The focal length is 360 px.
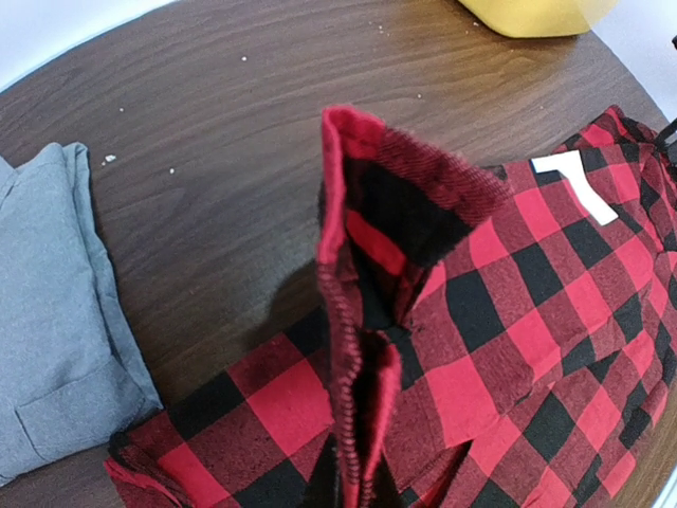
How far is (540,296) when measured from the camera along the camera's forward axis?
8.53 inches

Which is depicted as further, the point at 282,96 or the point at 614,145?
the point at 614,145

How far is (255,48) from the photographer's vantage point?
26.8 centimetres

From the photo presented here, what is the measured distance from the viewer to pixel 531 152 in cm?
28.7

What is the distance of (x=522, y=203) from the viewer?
0.809ft

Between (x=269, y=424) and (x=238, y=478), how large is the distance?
3.5cm

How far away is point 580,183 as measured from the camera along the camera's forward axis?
0.868 ft

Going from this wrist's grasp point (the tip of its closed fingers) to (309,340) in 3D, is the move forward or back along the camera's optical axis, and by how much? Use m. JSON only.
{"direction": "forward", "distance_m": 0.099}

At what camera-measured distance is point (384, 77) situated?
280 mm

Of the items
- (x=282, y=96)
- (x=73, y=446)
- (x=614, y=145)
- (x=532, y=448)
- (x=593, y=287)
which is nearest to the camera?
(x=73, y=446)

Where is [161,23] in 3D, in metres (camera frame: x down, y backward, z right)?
(-0.237, -0.263, -0.183)

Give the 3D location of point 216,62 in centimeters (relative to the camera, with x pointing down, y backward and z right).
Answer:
(-17.1, -25.6, -11.1)

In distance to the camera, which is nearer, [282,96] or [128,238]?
[128,238]

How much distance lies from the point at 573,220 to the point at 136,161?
1.102ft

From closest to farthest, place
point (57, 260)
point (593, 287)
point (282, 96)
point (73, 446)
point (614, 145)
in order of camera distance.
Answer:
1. point (73, 446)
2. point (57, 260)
3. point (593, 287)
4. point (282, 96)
5. point (614, 145)

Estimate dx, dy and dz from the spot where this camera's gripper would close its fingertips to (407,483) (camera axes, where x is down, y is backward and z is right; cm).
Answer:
(7.3, -8.4, 3.4)

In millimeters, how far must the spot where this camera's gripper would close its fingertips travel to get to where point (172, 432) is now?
108

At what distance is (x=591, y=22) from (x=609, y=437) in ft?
1.804

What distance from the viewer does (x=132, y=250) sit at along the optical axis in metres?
0.199

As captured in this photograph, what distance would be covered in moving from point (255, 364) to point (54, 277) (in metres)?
0.132

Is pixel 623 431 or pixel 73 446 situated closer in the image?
pixel 73 446

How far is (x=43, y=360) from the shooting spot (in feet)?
0.451

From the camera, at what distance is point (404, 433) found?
182 mm

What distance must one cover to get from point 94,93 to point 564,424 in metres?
0.453

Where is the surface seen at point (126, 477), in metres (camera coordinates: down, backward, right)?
(0.106, -0.132, -0.110)

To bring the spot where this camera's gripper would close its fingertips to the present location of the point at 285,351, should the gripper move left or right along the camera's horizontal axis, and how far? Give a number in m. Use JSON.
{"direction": "left", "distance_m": 0.035}

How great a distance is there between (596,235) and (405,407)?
207mm
